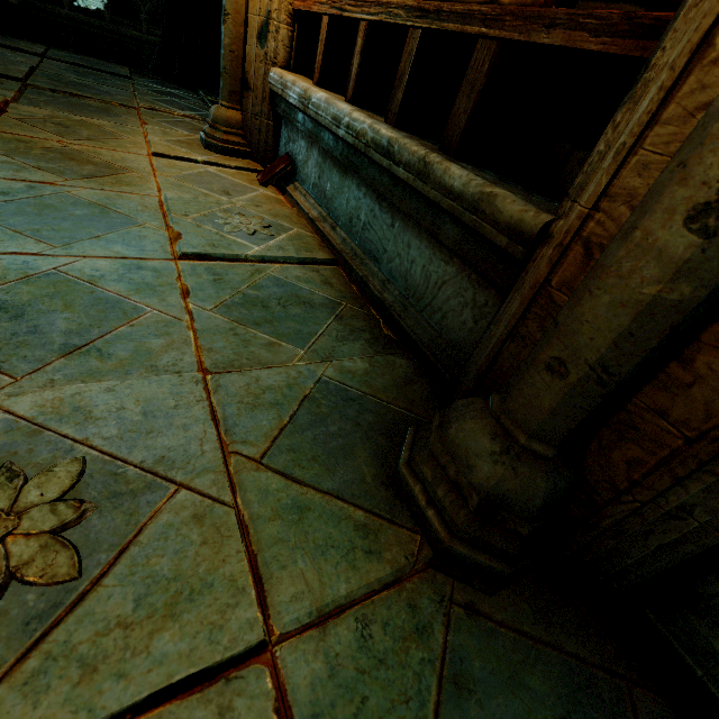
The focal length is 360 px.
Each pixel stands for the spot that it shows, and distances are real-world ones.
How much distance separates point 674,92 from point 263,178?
3.13m

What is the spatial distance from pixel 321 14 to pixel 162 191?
66.3 inches

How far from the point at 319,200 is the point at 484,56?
1.67 metres

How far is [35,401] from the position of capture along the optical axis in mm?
1072

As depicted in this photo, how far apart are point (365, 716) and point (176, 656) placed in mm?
423

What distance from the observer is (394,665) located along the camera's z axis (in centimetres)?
86

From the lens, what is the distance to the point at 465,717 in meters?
0.82

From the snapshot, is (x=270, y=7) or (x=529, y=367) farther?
(x=270, y=7)

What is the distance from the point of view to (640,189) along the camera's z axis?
0.84 meters

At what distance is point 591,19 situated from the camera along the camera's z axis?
111 centimetres

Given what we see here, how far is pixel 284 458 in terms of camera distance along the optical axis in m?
1.17

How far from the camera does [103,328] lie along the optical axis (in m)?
1.42

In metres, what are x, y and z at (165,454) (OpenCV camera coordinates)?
(-0.57, 0.28, 1.06)

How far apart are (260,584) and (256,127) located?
390cm

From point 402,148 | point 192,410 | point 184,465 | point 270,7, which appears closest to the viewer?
point 184,465

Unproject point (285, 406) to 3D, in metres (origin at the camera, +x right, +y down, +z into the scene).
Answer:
(-0.27, 0.17, 1.34)

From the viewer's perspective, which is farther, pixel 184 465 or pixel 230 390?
pixel 230 390

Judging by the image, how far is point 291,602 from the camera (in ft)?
2.86

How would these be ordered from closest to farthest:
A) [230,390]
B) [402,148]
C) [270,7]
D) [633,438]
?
[633,438], [230,390], [402,148], [270,7]

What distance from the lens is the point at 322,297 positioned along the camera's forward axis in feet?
6.79

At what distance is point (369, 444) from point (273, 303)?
0.96m

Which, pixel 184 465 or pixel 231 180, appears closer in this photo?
pixel 184 465

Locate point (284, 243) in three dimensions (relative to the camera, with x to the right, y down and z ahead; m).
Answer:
(-0.49, -0.77, 2.38)
